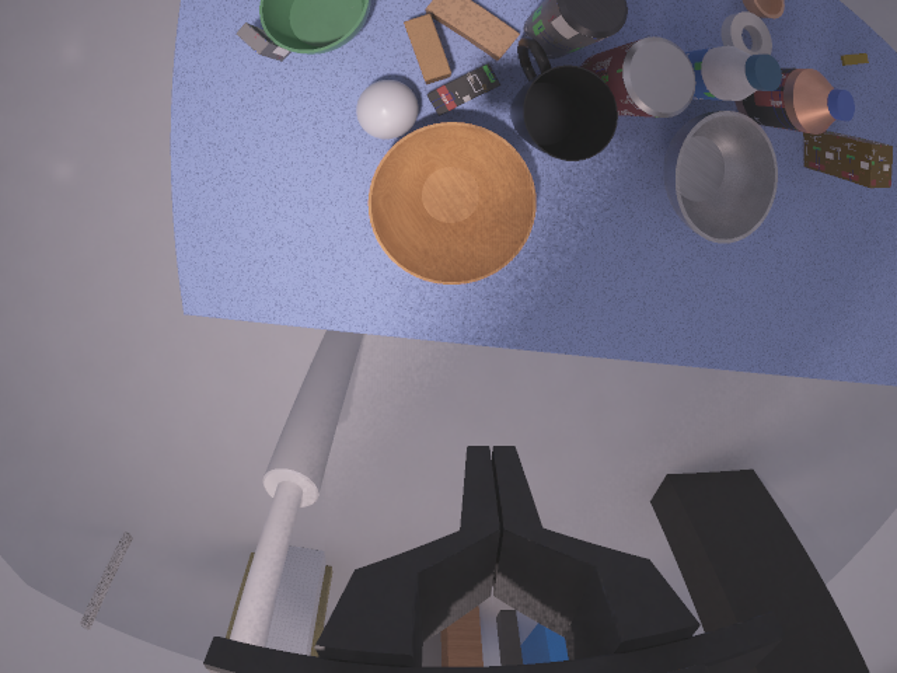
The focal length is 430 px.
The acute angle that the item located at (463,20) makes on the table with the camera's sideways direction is 35 degrees.
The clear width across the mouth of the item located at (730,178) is 12.8 cm.
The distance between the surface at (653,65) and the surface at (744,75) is 7.8 cm.
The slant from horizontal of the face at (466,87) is 0 degrees.
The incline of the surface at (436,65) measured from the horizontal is 0 degrees.
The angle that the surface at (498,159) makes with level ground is 54 degrees.
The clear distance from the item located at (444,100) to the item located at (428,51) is 0.5 cm.
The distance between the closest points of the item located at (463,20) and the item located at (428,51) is 0.6 cm.
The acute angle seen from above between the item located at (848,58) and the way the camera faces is 70 degrees.
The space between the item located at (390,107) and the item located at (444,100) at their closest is 1.2 cm.
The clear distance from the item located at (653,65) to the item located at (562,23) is 1.7 cm.
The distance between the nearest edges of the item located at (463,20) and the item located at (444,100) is 0.9 cm.
